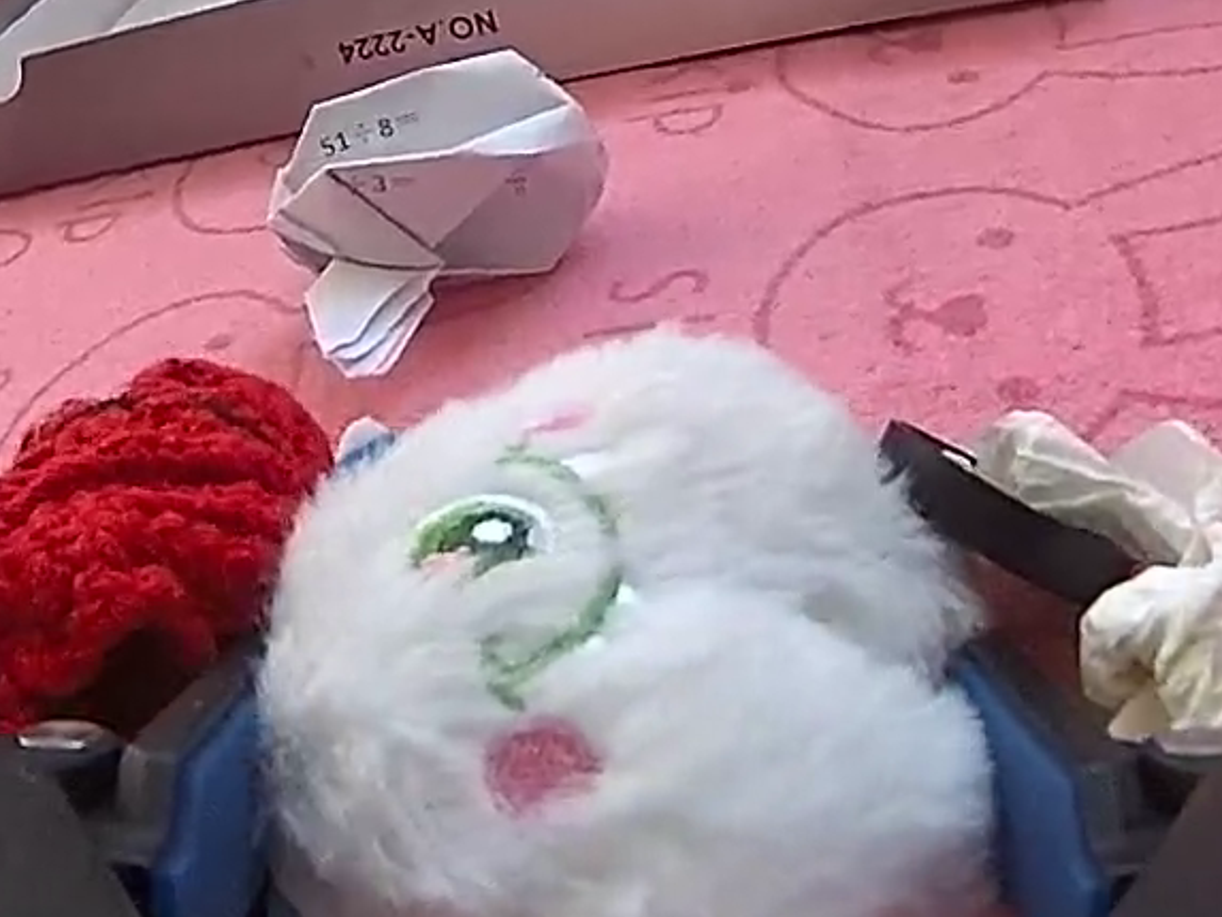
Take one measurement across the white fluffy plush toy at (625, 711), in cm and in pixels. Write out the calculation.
Real size ≈ 5.4 cm
Edges: (266, 741), (956, 684)
Size in pixels = √((956 − 266)² + (741 − 684)²) = 692 px
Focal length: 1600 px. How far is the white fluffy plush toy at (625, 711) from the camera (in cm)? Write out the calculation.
Depth = focal length × real size / size in pixels = 1600 × 5.4 / 692 = 12.5 cm
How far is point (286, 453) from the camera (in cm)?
19.2
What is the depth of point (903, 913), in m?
0.107
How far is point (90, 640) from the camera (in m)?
0.151
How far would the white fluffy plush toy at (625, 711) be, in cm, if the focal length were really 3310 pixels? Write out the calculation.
Depth = focal length × real size / size in pixels = 3310 × 5.4 / 692 = 25.8 cm
